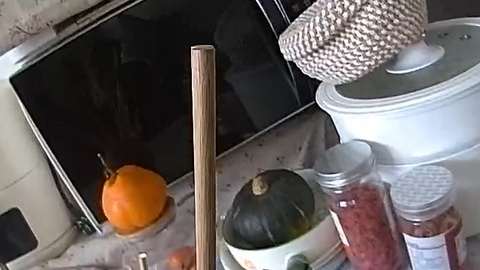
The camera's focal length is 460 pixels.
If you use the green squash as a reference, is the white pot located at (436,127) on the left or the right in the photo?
Right
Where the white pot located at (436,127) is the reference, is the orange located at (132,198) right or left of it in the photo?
Left
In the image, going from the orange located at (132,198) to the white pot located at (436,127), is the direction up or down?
Up
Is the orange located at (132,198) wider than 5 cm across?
Yep
